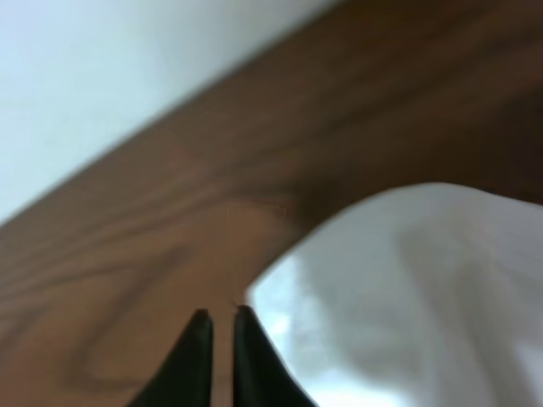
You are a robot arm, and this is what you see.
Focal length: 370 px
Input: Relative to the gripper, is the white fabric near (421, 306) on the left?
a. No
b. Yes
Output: a. No
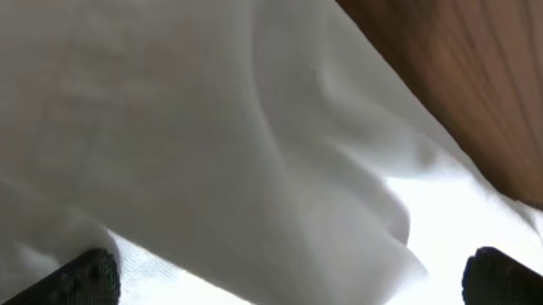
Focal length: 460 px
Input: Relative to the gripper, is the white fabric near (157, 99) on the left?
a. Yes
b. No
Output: a. Yes
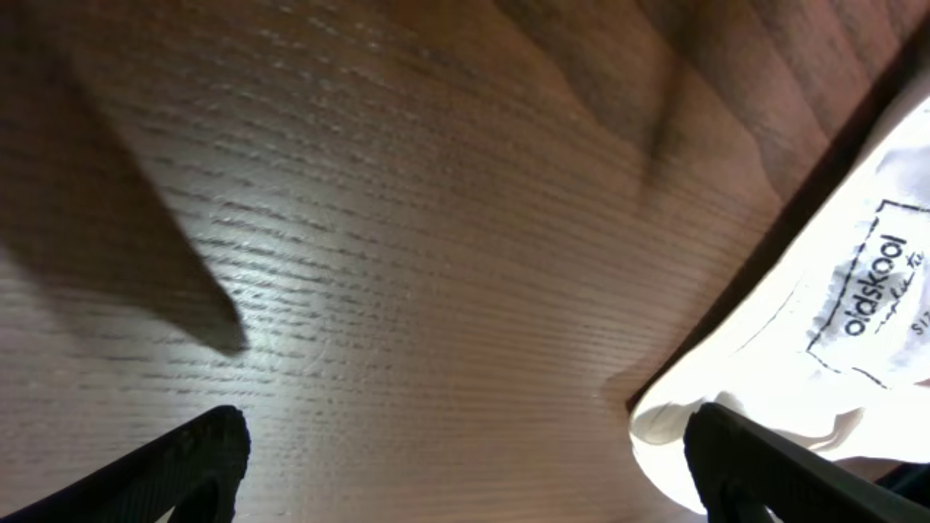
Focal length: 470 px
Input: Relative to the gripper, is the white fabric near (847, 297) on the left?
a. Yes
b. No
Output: b. No
